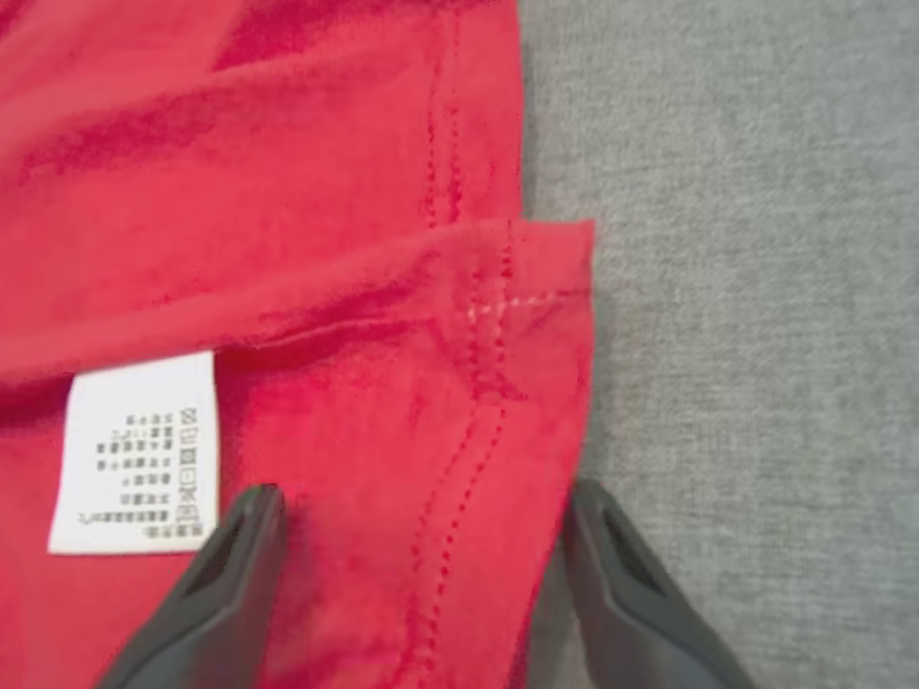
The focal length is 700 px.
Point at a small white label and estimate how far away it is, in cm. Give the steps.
Pixel: (143, 444)
Edges: (133, 366), (133, 552)
Size in the image = 552 - 366 = 186 px
Actual size: about 3.2 cm
Distance = focal length * actual size / size in the image = 700 * 3.2 / 186 = 12.0 cm
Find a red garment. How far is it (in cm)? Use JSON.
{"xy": [148, 161], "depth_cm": 15.4}
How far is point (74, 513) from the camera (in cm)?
11.9
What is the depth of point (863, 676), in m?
0.084
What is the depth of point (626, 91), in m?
0.132
